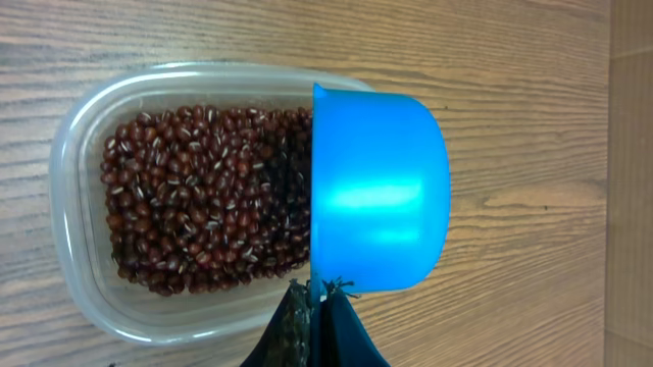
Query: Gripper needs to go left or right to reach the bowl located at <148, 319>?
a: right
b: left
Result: b
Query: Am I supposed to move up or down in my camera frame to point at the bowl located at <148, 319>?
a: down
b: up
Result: a
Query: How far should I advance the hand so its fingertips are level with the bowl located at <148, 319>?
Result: 26 millimetres
